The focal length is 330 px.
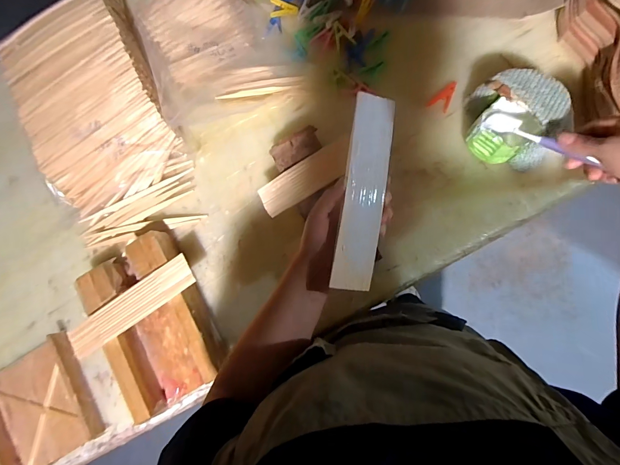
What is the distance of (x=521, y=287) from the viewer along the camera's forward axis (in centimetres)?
123.3

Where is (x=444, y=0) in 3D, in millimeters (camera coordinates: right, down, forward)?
(236, -406, 580)

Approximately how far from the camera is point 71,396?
59.7 centimetres

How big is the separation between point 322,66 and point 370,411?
566 mm

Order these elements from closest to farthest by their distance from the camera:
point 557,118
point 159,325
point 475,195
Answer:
point 557,118 < point 475,195 < point 159,325

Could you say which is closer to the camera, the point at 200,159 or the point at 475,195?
the point at 475,195

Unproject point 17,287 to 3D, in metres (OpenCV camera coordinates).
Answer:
(-0.609, 0.114, 0.693)

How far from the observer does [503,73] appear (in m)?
0.463

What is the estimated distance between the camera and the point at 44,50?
0.620 metres

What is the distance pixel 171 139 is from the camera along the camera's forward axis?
2.013 feet

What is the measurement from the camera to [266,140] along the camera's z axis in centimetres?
62.1

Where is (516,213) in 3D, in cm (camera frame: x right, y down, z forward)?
(33.2, -3.0, 53.3)

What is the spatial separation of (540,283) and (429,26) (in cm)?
104.9

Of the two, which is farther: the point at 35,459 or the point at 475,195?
the point at 35,459

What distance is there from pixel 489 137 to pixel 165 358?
2.107ft

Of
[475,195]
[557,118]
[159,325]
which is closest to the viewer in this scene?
[557,118]

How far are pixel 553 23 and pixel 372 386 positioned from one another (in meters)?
0.654

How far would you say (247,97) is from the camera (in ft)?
2.040

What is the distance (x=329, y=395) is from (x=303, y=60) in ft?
1.880

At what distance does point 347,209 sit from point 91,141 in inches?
19.20

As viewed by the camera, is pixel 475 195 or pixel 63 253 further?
pixel 63 253

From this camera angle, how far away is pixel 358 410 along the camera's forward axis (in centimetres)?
23.6

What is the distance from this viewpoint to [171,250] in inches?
23.43
